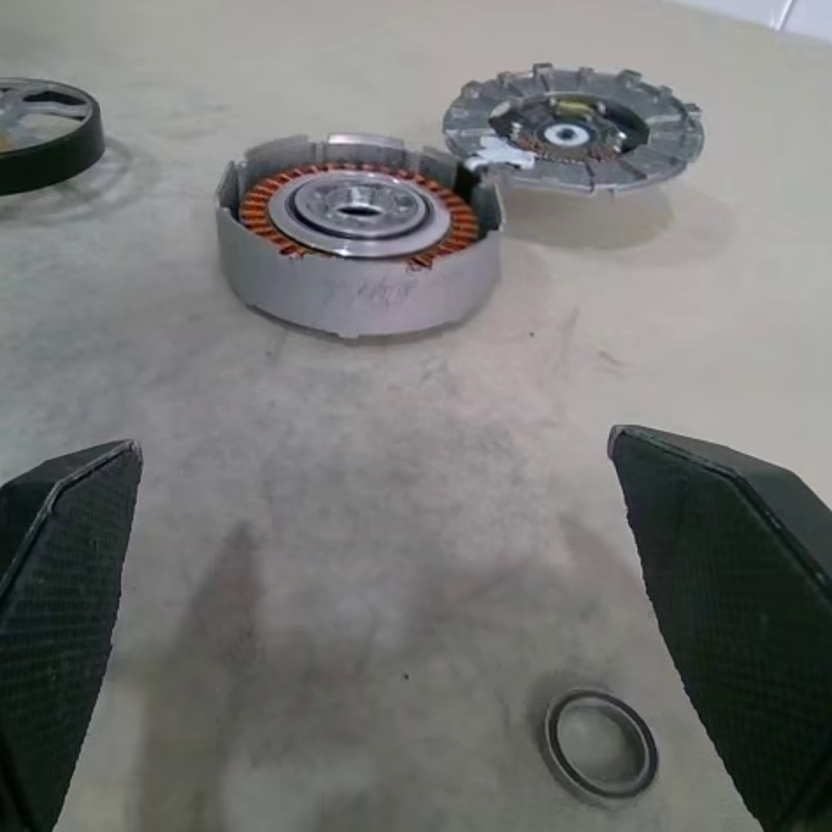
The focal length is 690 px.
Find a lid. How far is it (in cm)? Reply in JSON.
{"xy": [553, 129], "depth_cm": 26.0}
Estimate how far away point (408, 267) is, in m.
0.195
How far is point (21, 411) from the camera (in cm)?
17.3
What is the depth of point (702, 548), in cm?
7.9
